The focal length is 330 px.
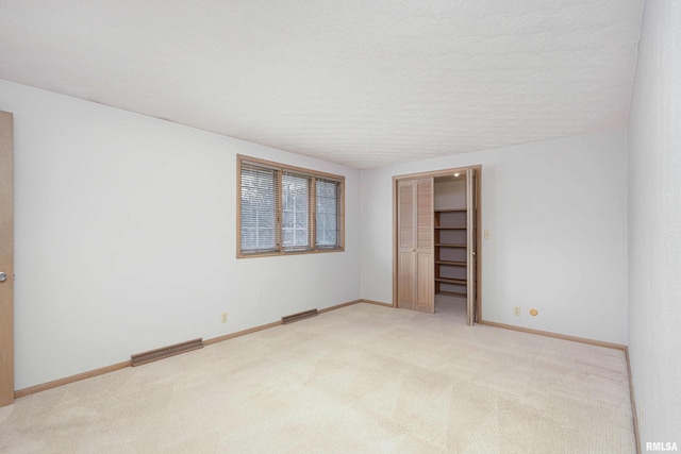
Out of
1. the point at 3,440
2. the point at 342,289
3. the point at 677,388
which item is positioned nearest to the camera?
the point at 677,388

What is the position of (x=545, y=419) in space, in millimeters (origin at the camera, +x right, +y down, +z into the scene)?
(1387, 1304, 2230)

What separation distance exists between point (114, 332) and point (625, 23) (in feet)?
14.2

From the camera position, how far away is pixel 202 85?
2.55m

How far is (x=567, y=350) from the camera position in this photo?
11.6 ft

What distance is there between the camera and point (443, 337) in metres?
3.94

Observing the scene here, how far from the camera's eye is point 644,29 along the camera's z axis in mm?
1679

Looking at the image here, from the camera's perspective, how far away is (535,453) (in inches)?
74.4

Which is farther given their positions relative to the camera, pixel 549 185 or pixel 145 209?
pixel 549 185

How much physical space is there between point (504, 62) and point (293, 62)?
1.40 m

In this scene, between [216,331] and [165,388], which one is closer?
[165,388]

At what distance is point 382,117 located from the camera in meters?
3.21

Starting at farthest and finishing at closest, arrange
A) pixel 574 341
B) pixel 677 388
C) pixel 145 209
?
pixel 574 341, pixel 145 209, pixel 677 388

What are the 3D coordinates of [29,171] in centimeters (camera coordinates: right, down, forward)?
(-245, -44, 260)

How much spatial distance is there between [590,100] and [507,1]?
5.85 feet

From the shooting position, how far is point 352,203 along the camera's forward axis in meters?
5.78

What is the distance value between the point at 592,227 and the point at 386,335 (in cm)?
267

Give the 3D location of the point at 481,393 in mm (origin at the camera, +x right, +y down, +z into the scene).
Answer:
(1103, 1307, 2576)

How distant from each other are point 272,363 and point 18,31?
2996 millimetres

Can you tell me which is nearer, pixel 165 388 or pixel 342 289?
pixel 165 388

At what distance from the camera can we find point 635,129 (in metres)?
2.41

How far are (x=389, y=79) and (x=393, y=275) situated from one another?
365 centimetres

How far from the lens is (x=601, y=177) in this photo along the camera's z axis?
3688 millimetres
